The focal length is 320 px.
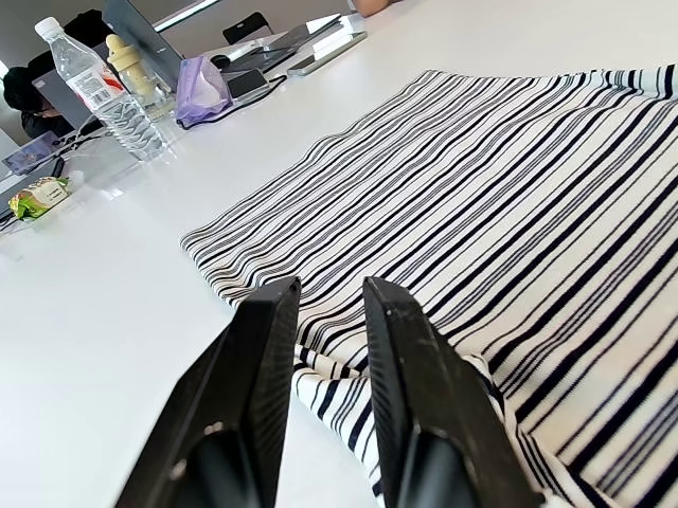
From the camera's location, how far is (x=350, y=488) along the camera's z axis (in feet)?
0.375

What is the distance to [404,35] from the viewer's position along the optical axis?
0.508 metres

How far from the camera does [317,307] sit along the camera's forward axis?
18.5 centimetres

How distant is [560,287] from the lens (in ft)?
0.457

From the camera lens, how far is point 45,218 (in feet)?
1.719

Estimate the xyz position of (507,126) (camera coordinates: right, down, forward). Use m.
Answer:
(0.122, -0.106, 0.235)

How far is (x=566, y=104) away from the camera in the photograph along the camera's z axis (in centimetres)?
22.6

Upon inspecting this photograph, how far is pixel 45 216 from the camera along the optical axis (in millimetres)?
534

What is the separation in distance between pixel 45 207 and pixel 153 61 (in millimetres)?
423

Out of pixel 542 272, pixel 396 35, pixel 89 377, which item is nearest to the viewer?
pixel 542 272

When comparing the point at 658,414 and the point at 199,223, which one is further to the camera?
the point at 199,223

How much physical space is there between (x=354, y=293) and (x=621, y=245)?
0.126 meters

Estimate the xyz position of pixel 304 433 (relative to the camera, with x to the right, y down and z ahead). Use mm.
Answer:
(-15, 67, 134)

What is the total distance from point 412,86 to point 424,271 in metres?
0.271

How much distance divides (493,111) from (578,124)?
0.223 feet

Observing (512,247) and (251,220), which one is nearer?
(512,247)

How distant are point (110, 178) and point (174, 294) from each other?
44.9 centimetres

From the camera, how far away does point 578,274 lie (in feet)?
0.459

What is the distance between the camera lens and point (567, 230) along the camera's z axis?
0.519 feet

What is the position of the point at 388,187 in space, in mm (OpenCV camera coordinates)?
(35, -63, 241)

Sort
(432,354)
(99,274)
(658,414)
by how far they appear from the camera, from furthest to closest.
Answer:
(99,274)
(658,414)
(432,354)

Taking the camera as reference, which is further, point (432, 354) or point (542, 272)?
point (542, 272)

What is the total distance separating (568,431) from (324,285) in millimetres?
131
